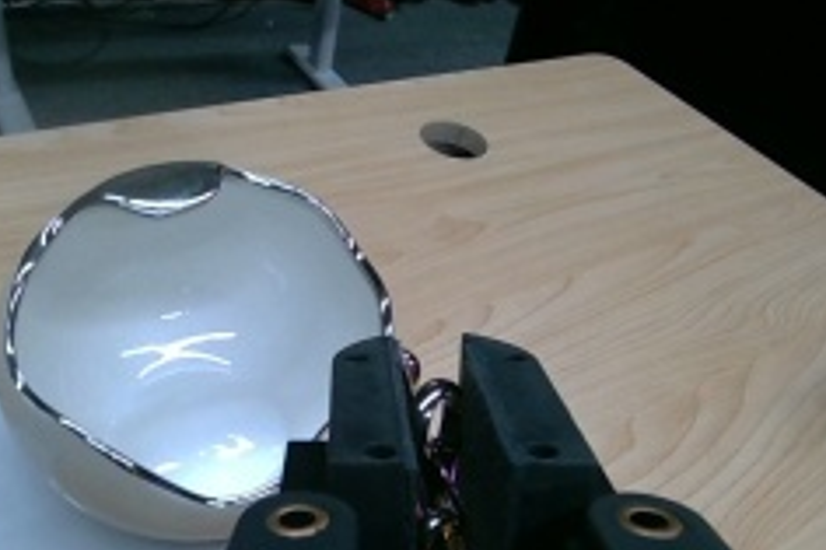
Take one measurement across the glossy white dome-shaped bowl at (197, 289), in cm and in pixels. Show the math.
True size ≈ 13.2 cm
Edge pixels: (61, 484), (291, 188)
Apparent size = √((291 − 61)² + (484 − 188)²) = 375 px
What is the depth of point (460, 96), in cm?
58.6
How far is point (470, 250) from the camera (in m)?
0.454
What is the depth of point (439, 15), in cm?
237.0
